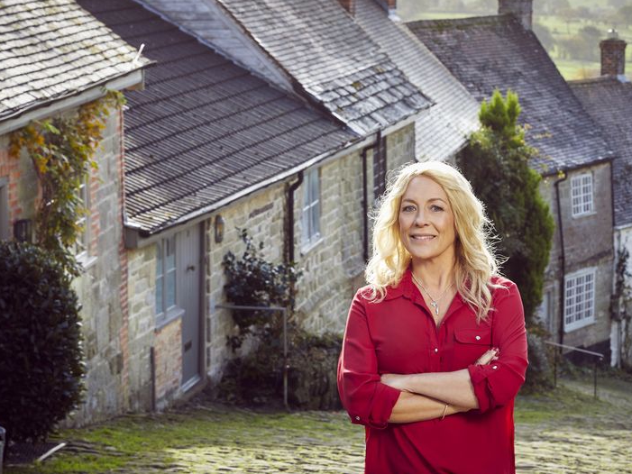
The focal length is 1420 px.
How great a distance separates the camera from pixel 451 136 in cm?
2841

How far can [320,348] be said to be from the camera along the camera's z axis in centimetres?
1897

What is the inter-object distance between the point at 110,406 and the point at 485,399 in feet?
32.1

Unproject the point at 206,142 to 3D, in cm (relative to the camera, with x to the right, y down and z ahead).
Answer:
(-143, -123, 1869)

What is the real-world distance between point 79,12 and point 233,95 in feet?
17.6

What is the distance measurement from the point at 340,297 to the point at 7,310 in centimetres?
1083

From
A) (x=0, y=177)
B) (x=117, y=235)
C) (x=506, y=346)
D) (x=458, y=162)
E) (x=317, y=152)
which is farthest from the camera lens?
(x=458, y=162)

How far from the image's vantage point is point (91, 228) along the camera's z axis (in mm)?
14478

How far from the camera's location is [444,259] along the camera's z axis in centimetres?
591

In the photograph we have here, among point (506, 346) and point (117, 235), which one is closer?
point (506, 346)

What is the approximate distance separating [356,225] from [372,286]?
17294 mm

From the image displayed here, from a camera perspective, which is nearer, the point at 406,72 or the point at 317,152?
the point at 317,152

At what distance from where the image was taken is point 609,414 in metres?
22.0

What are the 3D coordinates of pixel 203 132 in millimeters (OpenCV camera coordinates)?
(-1499, -1399, 19104)

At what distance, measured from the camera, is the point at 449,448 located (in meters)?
5.64

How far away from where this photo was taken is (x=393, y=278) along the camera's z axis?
231 inches

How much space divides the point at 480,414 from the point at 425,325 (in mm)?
423

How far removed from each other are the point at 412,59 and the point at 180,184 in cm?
1554

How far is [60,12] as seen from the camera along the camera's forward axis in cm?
1561

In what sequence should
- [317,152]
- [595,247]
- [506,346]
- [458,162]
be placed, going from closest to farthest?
[506,346] → [317,152] → [458,162] → [595,247]

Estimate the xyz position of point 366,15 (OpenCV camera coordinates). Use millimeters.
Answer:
(1121, -4907, 31630)

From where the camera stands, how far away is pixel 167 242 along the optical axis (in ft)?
54.9
